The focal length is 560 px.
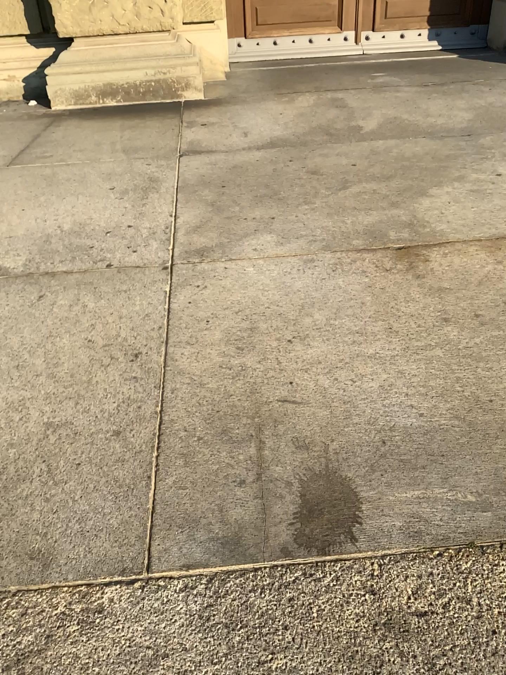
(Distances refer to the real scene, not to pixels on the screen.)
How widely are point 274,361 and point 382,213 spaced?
121cm

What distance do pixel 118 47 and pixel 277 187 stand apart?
2393mm

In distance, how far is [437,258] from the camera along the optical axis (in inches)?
88.7

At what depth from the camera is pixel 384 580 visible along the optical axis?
45.0 inches

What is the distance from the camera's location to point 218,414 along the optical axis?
1570mm

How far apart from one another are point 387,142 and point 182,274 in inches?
77.1

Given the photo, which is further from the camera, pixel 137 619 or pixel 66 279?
pixel 66 279

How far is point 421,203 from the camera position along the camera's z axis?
2.70 metres

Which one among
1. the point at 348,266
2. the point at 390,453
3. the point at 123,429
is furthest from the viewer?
the point at 348,266

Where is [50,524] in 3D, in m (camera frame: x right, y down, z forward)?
(-0.47, 0.45, 1.29)

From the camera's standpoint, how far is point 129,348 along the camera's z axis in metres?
1.85

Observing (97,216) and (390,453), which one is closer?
(390,453)

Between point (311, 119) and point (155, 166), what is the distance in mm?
1379

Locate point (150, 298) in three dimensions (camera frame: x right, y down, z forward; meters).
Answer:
(-0.38, -0.12, 2.11)

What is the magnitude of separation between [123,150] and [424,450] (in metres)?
2.92

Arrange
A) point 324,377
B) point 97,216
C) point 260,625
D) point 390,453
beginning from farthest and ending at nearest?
point 97,216 > point 324,377 > point 390,453 > point 260,625

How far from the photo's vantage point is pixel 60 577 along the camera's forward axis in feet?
3.86

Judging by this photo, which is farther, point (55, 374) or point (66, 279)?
point (66, 279)

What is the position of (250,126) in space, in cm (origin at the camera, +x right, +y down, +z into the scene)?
(-1, -144, 395)

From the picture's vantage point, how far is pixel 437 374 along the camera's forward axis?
5.45 feet

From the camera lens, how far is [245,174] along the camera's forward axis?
3.14m

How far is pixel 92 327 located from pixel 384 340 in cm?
100

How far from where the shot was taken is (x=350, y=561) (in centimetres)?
117
